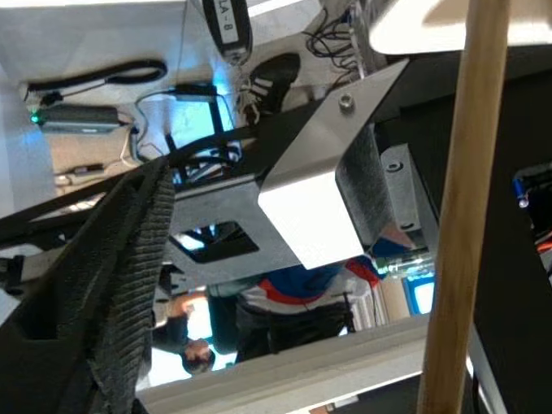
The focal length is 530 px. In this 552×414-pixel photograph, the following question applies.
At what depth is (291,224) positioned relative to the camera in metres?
0.351

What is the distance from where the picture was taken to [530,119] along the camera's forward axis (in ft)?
0.921

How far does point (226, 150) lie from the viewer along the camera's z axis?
0.337m

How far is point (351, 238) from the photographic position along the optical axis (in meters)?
0.366

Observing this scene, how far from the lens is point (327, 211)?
0.337 meters

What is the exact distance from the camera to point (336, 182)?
0.311 metres
